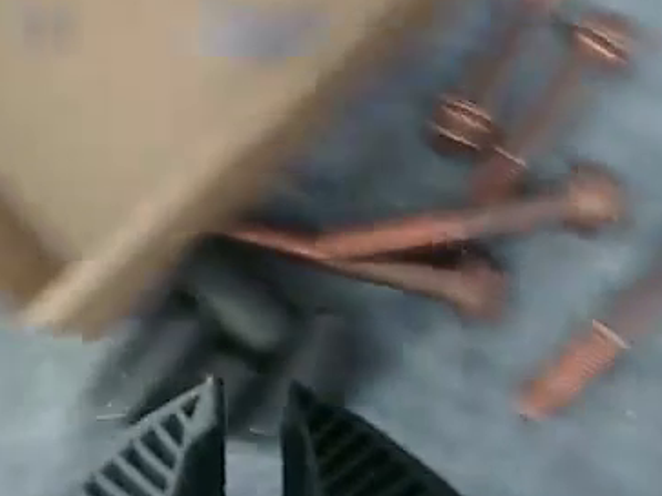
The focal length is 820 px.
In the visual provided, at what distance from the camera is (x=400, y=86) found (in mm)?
240

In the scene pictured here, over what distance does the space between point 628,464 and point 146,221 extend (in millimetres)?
132

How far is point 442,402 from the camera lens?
0.701 feet

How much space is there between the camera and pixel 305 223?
23.5 centimetres

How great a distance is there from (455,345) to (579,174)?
0.179ft

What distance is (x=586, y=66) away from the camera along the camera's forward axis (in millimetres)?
229

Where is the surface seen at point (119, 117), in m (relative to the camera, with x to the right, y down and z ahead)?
(-0.065, -0.040, 0.254)

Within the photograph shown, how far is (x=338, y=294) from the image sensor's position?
0.751 ft

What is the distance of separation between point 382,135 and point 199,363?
0.08 metres

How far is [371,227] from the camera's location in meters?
0.22

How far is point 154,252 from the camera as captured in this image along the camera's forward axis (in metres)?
0.21

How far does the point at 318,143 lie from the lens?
9.45 inches

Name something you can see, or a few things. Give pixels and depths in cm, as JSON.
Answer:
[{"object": "bolts", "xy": [535, 201], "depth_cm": 21.6}]

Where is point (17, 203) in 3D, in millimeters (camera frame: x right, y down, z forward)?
(-97, -14, 253)

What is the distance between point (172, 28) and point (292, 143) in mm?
63
